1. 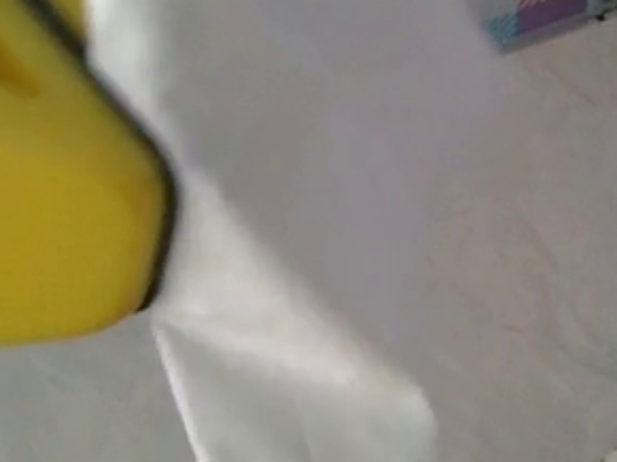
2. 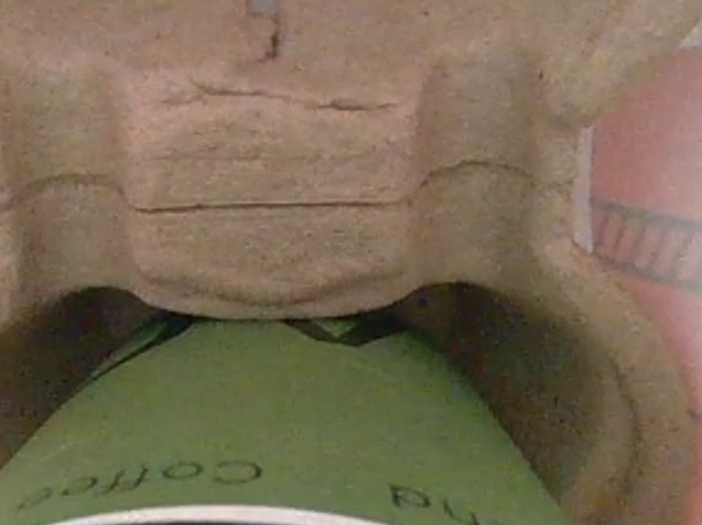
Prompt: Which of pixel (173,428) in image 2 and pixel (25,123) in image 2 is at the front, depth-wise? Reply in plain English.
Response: Pixel (173,428) in image 2, it seems.

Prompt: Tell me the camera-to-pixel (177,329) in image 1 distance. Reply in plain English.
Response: Its depth is about 0.064 m.

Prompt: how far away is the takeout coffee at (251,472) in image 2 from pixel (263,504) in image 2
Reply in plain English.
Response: ~0.005 m

